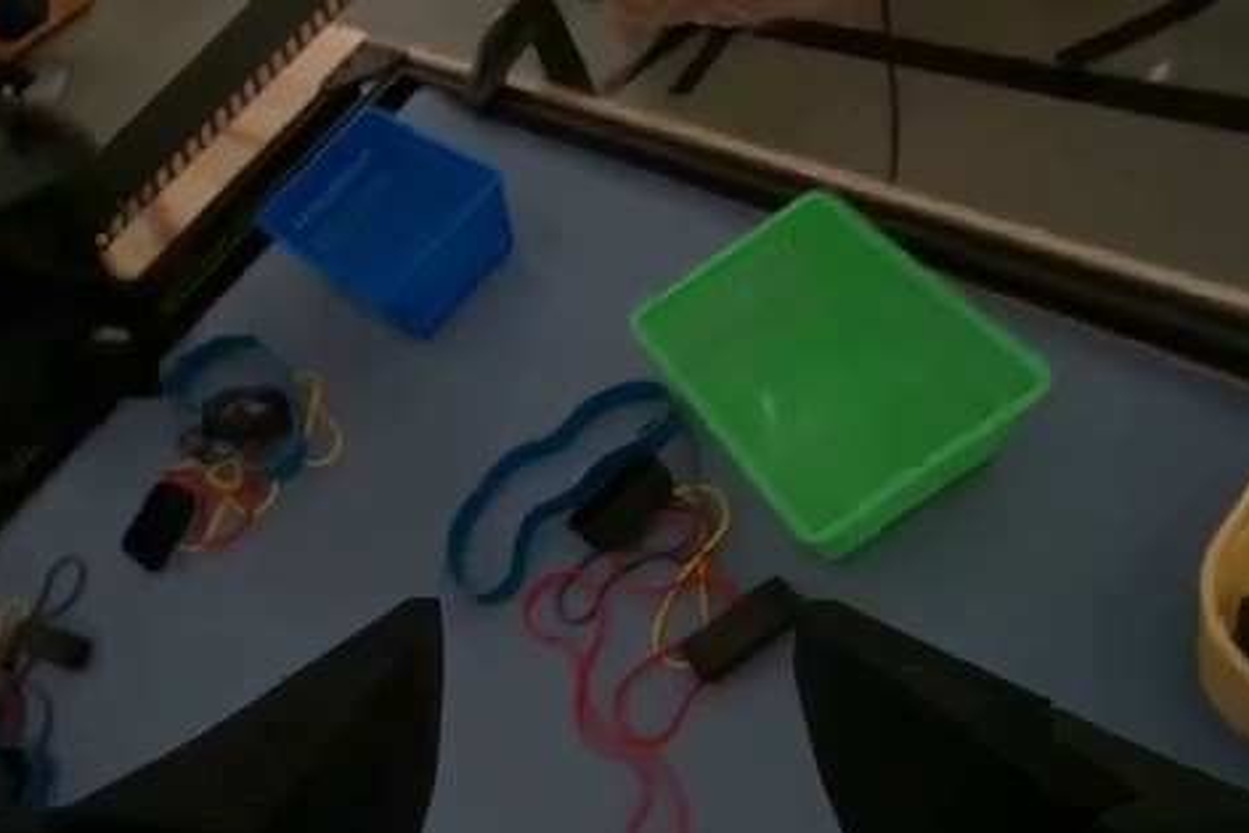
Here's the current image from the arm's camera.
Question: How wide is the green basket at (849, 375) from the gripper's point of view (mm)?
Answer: 119 millimetres

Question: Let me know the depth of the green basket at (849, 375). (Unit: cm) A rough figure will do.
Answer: 42 centimetres

